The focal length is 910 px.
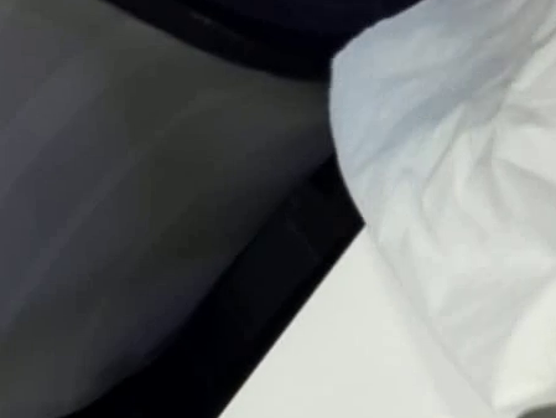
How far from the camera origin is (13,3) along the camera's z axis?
0.362 m

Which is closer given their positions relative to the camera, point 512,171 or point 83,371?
point 512,171

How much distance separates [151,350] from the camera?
28.30 inches

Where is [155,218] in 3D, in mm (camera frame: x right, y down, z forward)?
(-71, 7, 566)

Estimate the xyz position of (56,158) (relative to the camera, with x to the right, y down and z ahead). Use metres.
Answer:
(-0.104, -0.023, 0.468)

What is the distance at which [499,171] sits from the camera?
209 millimetres

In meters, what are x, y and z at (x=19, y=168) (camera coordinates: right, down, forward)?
(-0.121, -0.018, 0.468)

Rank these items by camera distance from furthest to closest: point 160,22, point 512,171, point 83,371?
point 83,371, point 160,22, point 512,171

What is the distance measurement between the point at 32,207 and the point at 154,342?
23.8 cm

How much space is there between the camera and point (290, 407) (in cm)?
29.3

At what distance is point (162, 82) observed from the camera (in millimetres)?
429

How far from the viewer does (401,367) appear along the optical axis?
0.262 meters

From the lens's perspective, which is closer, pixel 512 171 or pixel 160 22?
pixel 512 171

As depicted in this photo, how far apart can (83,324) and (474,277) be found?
45.2 centimetres

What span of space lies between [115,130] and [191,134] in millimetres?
43

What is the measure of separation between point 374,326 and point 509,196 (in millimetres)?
76

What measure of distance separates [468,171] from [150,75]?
23.4 centimetres

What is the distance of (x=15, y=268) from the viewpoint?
540 mm

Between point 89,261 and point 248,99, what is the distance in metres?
0.171

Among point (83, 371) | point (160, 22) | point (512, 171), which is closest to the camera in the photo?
point (512, 171)

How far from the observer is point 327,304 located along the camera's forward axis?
0.920 feet

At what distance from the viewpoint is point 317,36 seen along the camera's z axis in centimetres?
42.3
